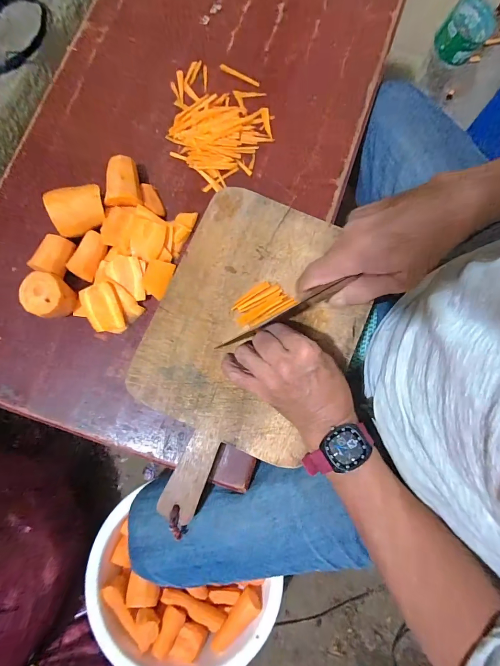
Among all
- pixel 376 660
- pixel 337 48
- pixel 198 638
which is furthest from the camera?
pixel 376 660

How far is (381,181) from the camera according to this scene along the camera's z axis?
0.49 m

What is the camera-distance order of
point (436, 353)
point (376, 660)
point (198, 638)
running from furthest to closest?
point (376, 660) → point (198, 638) → point (436, 353)

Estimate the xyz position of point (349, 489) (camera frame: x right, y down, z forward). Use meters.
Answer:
(0.093, 0.148, 0.296)

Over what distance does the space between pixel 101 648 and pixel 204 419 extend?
56.6 centimetres

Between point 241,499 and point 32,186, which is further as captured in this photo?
point 32,186

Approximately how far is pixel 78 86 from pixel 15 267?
0.28m

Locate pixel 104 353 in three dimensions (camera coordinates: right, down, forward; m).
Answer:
(-0.183, 0.027, 0.406)

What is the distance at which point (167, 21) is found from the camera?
0.49 m

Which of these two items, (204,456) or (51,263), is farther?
(51,263)

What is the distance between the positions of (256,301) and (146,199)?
20.1 centimetres

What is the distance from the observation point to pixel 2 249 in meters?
0.42

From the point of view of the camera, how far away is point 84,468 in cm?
69.6

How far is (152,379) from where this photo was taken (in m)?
0.37

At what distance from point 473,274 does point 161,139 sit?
426 millimetres

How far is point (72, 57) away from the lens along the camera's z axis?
0.48 m

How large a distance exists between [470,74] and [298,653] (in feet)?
5.30

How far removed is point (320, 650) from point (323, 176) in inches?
37.46

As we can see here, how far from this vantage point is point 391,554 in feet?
0.86

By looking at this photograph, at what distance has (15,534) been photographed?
0.52 m

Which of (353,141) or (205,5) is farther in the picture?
(205,5)

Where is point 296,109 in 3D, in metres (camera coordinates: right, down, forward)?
(0.067, -0.321, 0.474)

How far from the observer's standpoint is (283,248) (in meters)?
0.40
